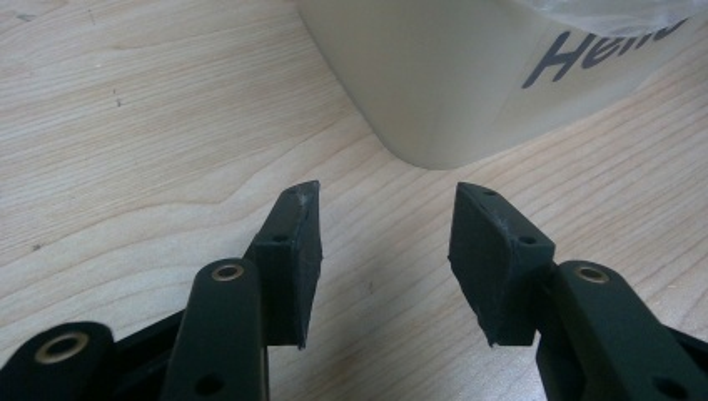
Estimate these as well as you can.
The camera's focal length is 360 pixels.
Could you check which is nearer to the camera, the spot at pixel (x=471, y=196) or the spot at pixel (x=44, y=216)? The spot at pixel (x=471, y=196).
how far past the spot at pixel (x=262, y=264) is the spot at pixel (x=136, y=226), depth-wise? 2.4 inches.
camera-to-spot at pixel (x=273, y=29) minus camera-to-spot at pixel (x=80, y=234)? 2.2 inches.
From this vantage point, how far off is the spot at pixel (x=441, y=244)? 5.3 inches.
